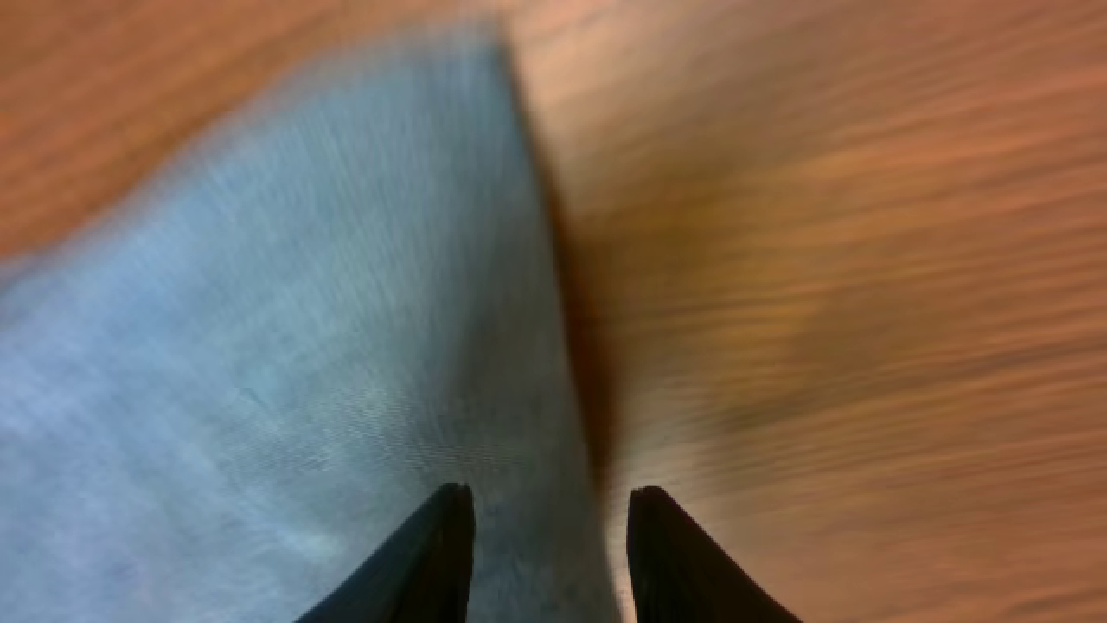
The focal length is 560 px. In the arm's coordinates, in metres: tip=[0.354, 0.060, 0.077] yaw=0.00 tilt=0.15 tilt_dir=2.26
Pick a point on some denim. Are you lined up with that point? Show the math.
Denim: at (282, 343)
Spot straight below the gripper: (575, 334)
Offset right in the image ≈ -0.096 m
Offset up in the image ≈ -0.006 m
Image right, in the arm's axes = (cos(yaw), sin(yaw)) = (cos(0.00), sin(0.00)) = (1.000, 0.000)
Image up, in the arm's axes = (-sin(yaw), cos(yaw)) = (0.000, 1.000)
Move = offset right × image right + offset up × image up = -0.096 × (1.000, 0.000) + (-0.006) × (0.000, 1.000) = (-0.096, -0.006) m
Goal = tip + move = (0.354, 0.060) + (-0.096, -0.006) = (0.258, 0.054) m
Length of the move = √((-0.096)² + (-0.006)²) = 0.096 m
Lined up (within 0.02 m)? 0.096 ≥ 0.02, so no
